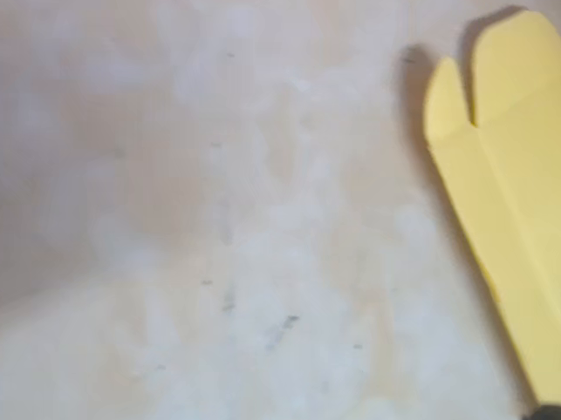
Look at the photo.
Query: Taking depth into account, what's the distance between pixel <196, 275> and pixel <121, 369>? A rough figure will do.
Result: approx. 0.04 meters
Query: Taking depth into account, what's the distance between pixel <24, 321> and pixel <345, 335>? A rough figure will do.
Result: approx. 0.12 meters
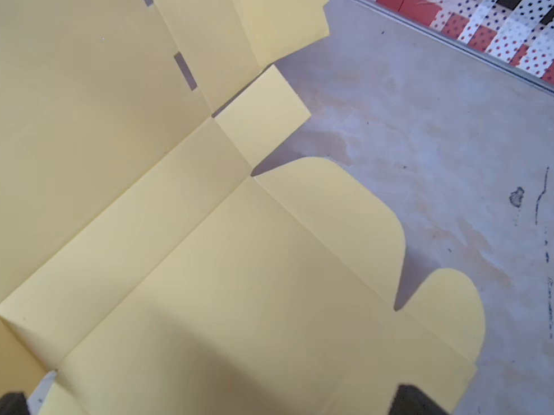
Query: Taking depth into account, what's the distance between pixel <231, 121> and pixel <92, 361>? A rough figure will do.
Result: approx. 0.14 meters
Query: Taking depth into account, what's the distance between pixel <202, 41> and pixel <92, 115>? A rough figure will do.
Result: approx. 0.07 meters
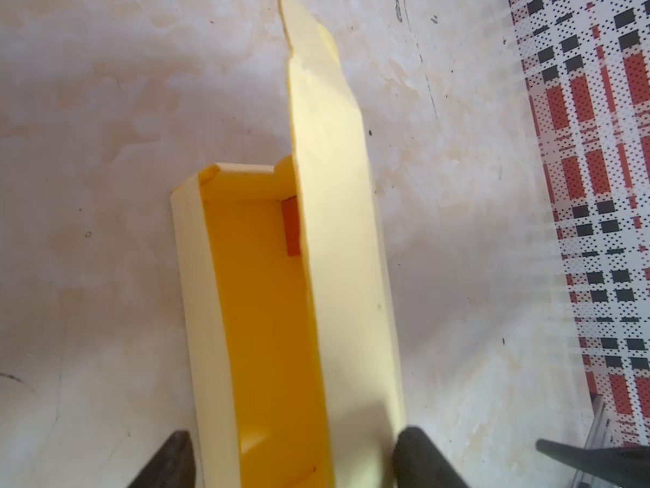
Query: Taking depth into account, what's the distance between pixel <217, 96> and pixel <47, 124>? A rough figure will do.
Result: approx. 0.08 meters
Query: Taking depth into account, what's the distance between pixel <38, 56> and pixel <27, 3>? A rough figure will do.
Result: approx. 0.02 meters
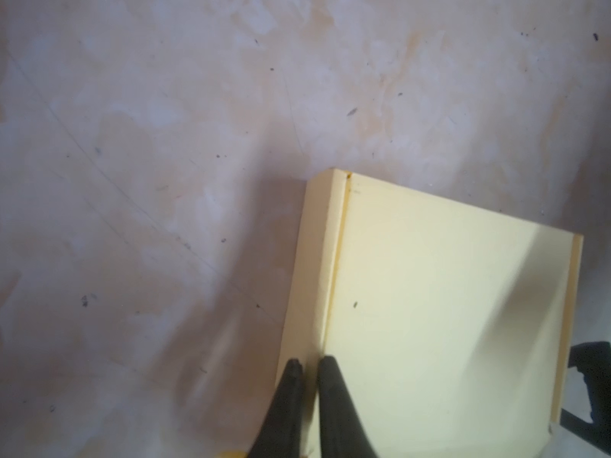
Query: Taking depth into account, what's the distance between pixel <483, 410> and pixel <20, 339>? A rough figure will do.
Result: approx. 0.20 meters
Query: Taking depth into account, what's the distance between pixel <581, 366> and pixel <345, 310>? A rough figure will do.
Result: approx. 0.21 meters
